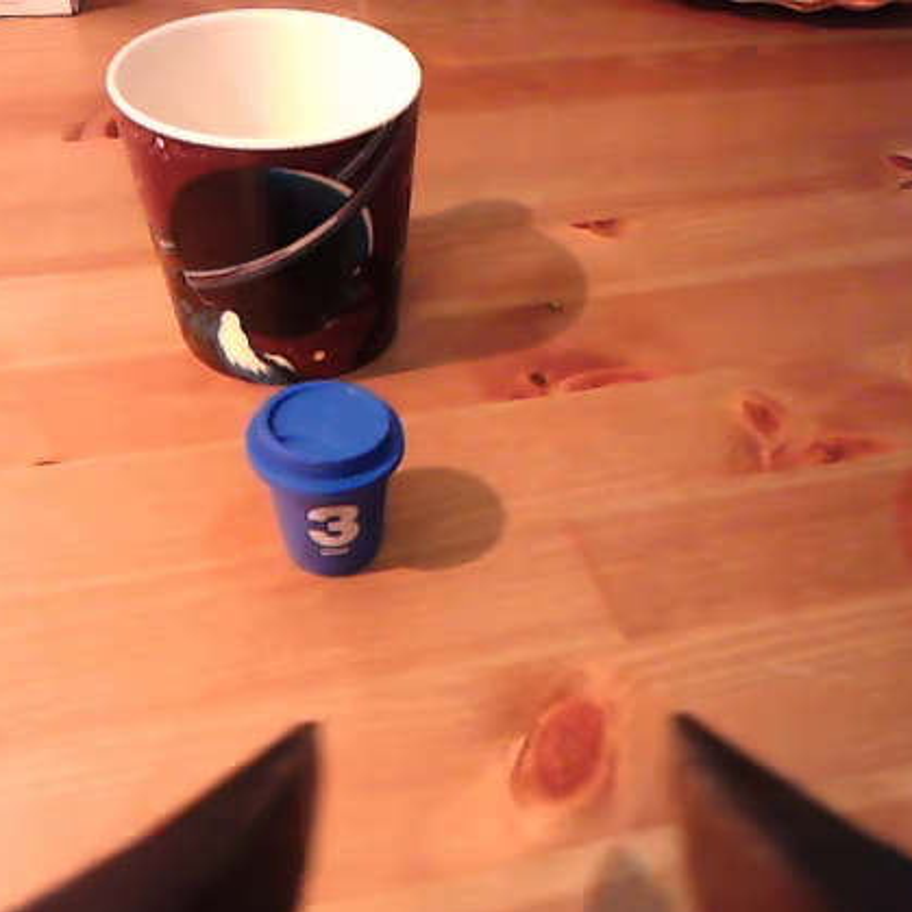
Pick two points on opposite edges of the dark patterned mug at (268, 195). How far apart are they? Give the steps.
Real size ~ 7.2 cm
Endpoints: (140, 195), (410, 195)
Size in the image = 410 - 140 = 270 px
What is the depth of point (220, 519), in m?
0.262
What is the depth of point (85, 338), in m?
0.311
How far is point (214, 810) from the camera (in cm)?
10.5
